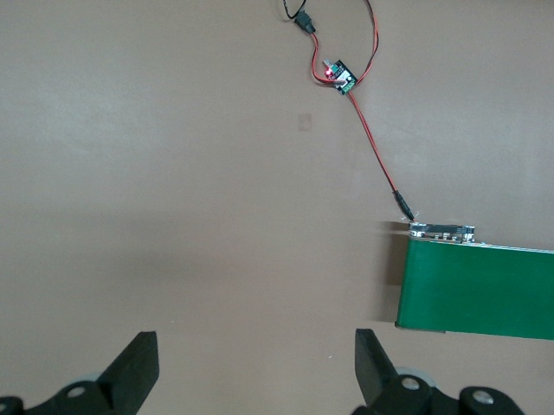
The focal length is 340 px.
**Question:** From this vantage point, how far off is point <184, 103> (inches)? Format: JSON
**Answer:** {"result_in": 22.7}

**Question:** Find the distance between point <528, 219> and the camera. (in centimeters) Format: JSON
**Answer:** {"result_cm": 60.0}

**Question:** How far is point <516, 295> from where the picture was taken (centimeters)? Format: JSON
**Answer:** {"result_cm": 54.6}

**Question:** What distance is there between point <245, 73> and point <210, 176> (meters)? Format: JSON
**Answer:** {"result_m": 0.186}

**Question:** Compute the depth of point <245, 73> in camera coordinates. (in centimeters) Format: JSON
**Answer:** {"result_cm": 57.0}

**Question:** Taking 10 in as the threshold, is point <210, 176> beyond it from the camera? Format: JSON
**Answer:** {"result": true}

